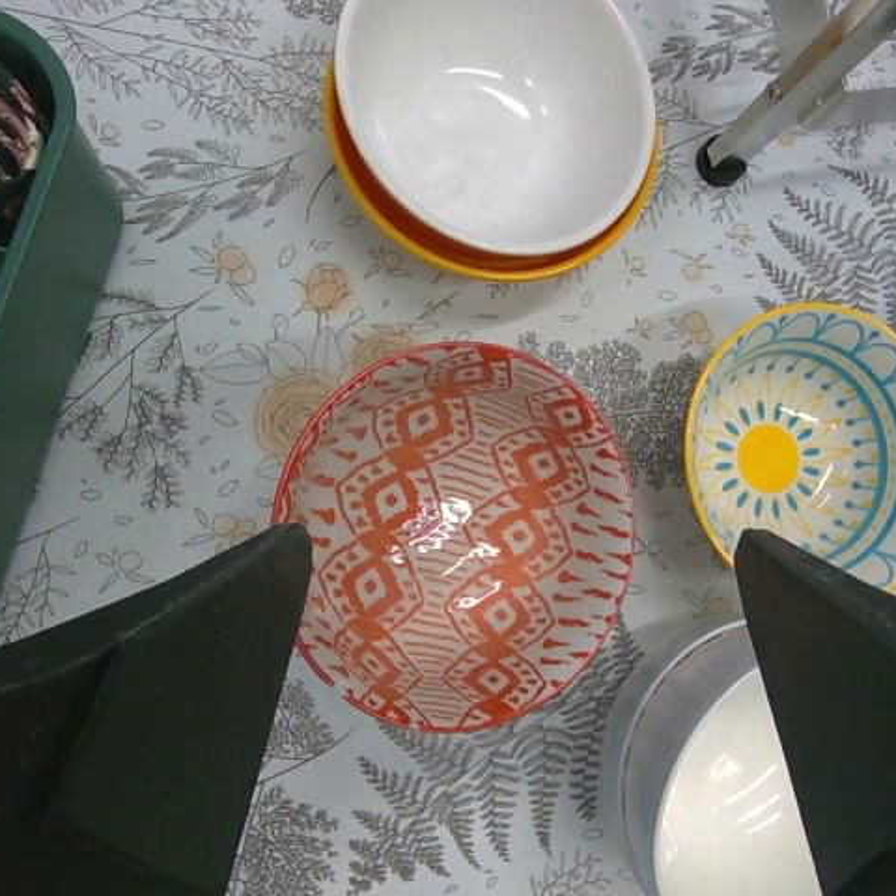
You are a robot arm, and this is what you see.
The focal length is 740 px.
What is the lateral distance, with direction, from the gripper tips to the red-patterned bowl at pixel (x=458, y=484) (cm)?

left 2.5 centimeters

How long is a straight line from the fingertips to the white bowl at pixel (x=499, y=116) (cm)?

21.6 centimeters

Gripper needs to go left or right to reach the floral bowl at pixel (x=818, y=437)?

right

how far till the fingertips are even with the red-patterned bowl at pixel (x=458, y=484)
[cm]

8.0 centimeters

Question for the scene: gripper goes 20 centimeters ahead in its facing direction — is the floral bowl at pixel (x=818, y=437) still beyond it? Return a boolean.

false

